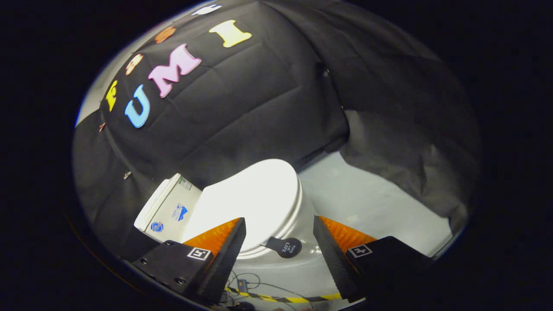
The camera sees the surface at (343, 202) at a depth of 621 millimetres.
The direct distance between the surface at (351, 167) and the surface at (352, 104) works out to 405 millimetres.
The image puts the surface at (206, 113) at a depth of 654 millimetres.
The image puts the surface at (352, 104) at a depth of 620 millimetres.
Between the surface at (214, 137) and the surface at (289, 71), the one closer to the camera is the surface at (289, 71).
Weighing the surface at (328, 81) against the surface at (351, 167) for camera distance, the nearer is the surface at (328, 81).
